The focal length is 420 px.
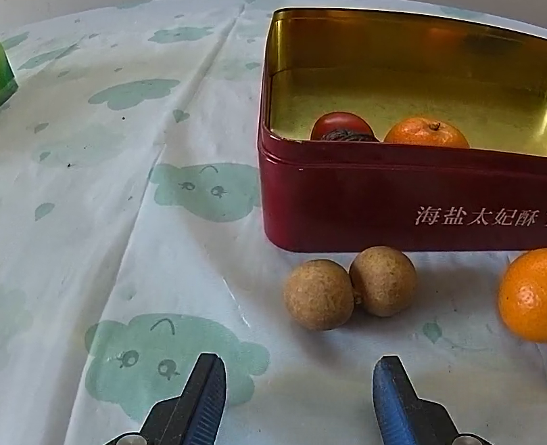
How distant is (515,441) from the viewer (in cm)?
10.6

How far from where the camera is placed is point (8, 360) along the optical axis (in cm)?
13.4

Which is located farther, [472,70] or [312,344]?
[472,70]

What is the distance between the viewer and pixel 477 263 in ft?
0.531

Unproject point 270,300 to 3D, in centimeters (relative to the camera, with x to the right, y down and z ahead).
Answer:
(-0.1, 2.9, 15.3)

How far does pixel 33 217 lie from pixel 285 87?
0.179m

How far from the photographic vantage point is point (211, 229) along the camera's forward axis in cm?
18.0

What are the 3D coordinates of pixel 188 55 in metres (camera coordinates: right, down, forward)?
(-0.074, -0.143, 0.331)

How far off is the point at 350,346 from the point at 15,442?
0.127m

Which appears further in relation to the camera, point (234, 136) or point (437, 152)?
point (234, 136)

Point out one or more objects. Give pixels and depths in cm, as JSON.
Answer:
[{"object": "red toffee tin", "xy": [470, 204], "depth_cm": 14.9}]

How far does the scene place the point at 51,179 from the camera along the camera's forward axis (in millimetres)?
214

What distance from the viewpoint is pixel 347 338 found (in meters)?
0.139

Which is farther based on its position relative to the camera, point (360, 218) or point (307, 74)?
point (307, 74)

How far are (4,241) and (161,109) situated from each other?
13.1 centimetres

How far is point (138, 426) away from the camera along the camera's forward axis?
11.8 cm

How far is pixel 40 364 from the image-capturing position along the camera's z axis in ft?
0.438

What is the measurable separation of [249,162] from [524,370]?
16.0 cm
